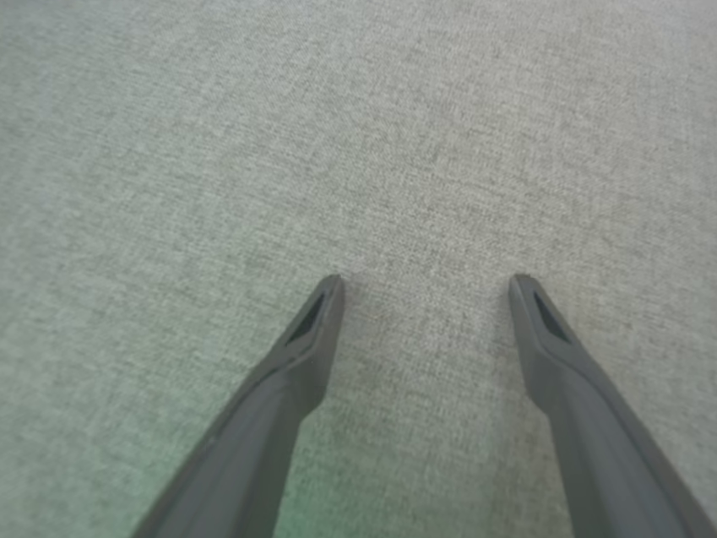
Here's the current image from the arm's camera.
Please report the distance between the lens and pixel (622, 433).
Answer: 5.9cm
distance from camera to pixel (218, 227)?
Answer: 11.5cm
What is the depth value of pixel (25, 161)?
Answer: 12.6cm
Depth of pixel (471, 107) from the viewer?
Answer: 13.1cm
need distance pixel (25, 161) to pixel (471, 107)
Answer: 13.1cm
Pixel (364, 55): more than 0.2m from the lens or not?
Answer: No
